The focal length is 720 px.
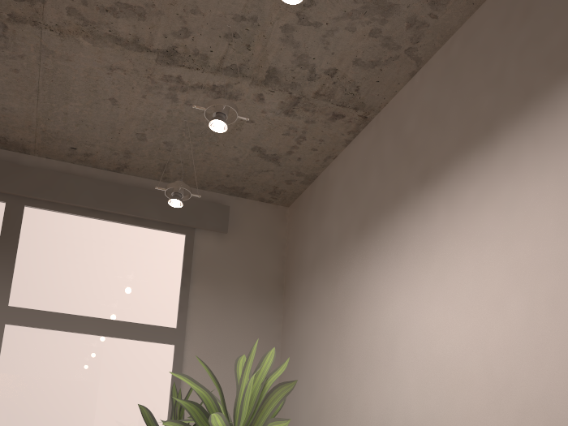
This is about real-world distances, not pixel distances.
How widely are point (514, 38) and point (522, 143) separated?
415mm

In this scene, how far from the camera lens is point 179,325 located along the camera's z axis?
13.7ft

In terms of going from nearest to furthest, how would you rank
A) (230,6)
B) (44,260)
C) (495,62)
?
1. (495,62)
2. (230,6)
3. (44,260)

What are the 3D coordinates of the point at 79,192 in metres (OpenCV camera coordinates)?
(-1.18, -0.11, 4.23)

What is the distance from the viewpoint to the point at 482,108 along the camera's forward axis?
8.83 feet

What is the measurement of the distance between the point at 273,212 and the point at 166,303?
0.94 meters

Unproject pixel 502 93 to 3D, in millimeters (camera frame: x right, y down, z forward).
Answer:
(773, -417, 2582)

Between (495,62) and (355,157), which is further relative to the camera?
(355,157)

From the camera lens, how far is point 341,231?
3.78m

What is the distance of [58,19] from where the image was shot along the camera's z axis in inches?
123

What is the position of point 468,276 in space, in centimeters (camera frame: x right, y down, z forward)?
(66, 23, 254)

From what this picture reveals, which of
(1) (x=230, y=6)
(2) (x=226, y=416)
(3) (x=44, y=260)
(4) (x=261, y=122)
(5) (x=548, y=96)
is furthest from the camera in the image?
(3) (x=44, y=260)

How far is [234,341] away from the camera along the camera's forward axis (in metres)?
4.27

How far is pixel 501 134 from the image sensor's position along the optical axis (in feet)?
8.32

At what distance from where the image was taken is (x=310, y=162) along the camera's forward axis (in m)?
4.13

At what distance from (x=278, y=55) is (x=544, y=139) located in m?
1.34

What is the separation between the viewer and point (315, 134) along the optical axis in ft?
12.6

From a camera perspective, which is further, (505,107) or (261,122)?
(261,122)

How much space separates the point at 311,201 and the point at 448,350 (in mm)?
1889

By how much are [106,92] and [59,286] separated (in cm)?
115

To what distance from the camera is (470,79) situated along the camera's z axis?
2820 millimetres

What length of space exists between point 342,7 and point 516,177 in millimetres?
1017
